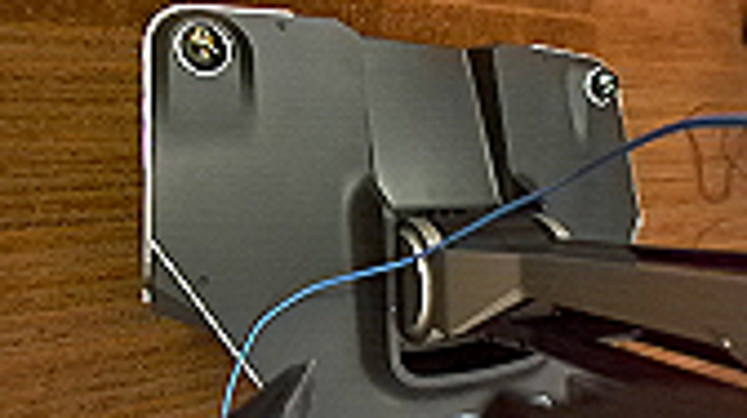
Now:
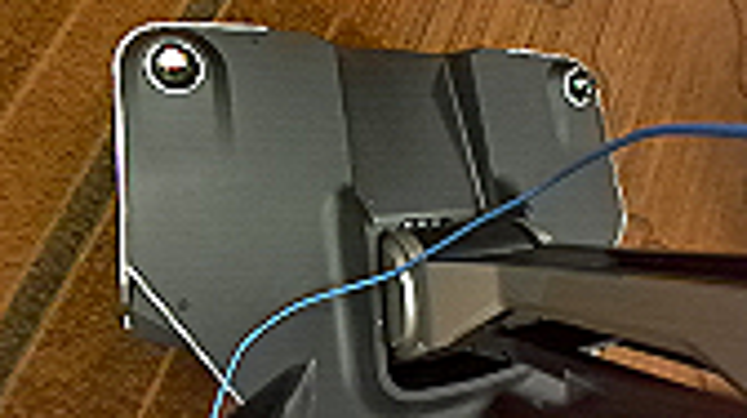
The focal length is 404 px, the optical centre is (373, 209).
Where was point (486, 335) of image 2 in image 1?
[504, 323]
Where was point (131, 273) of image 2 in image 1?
[153, 247]
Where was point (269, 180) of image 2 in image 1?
[290, 164]
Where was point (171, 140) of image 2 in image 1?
[197, 120]
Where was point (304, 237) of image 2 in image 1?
[322, 222]
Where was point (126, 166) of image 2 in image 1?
[153, 148]
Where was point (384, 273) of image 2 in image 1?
[401, 260]
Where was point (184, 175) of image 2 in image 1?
[208, 156]
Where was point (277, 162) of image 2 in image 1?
[299, 147]
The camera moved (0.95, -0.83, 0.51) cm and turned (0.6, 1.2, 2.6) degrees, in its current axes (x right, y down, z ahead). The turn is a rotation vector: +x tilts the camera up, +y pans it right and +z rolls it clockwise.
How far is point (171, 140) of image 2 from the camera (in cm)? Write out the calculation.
In image 1: (197, 120)
Lens distortion: small
With the camera's turn undone = (197, 120) rotated by (-0.6, -1.2, -2.6) degrees = (183, 132)
Shift in x = 183 - 171 = 12 px
Pixels from centre = 183 - 373 = -190 px
Depth = (focal length * move right - pixels from centre * move ahead) / shift = (404 * 0.95 - (-190) * 0.51) / 12 = (383.8 - (-96.9)) / 12 = 480.7 / 12 = 40.1 cm
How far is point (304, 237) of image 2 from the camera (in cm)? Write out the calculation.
In image 1: (322, 222)
Lens distortion: small
With the camera's turn undone = (322, 222) rotated by (-0.6, -1.2, -2.6) degrees = (314, 229)
Shift in x = 314 - 304 = 10 px
Pixels from centre = 314 - 373 = -59 px
Depth = (focal length * move right - pixels from centre * move ahead) / shift = (404 * 0.95 - (-59) * 0.51) / 10 = (383.8 - (-30.09)) / 10 = 413.89 / 10 = 41.4 cm
